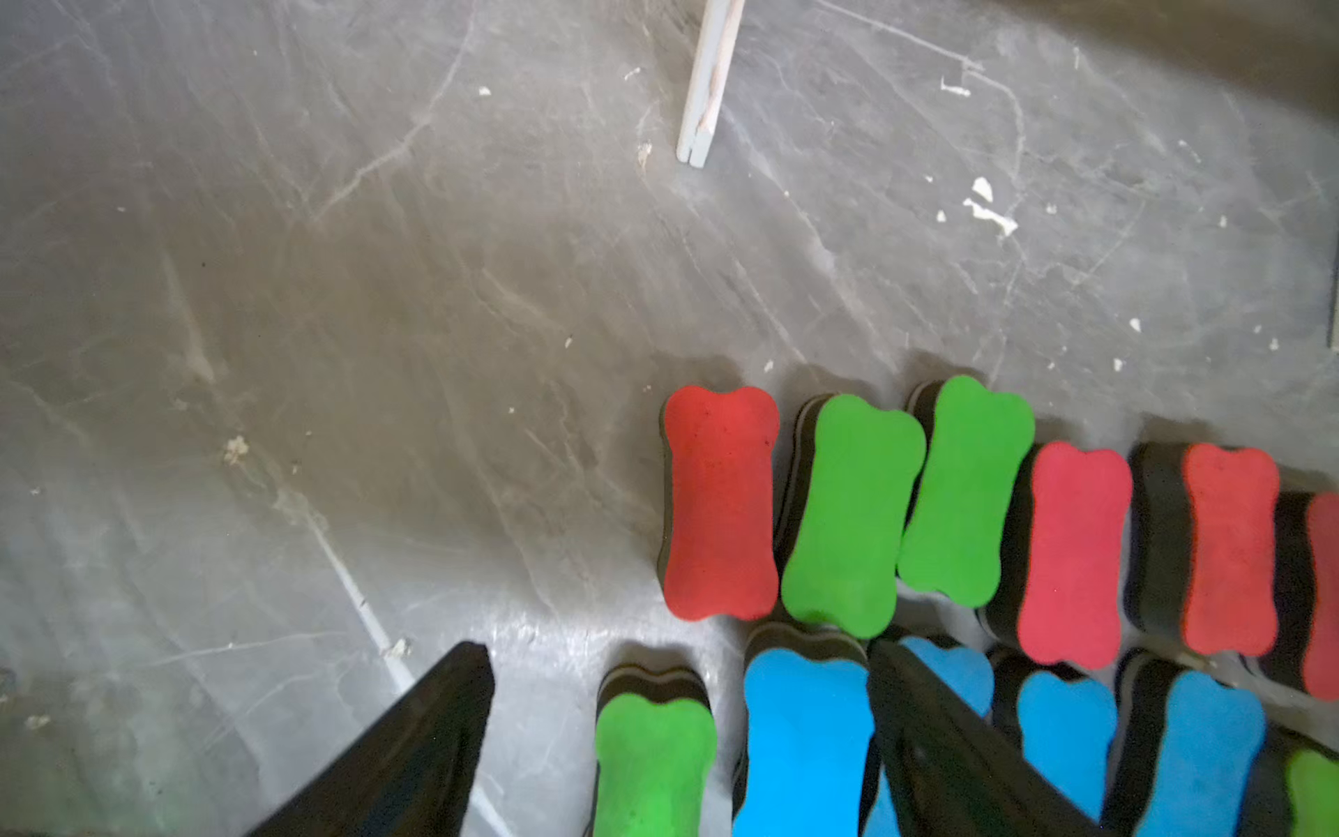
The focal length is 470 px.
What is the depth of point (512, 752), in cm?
16.3
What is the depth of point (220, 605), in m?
0.156
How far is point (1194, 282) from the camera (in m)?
0.196
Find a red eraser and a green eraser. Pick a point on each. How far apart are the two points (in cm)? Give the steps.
Red eraser: at (718, 565), depth ~ 15.3 cm
Green eraser: at (858, 460), depth ~ 15.8 cm
Gap in the image plane ~ 5.7 cm
Depth gap = 15.8 - 15.3 = 0.5 cm
Distance = sqrt(gap in the image plane**2 + depth gap**2) = sqrt(5.7**2 + 0.5**2) = 5.7 cm
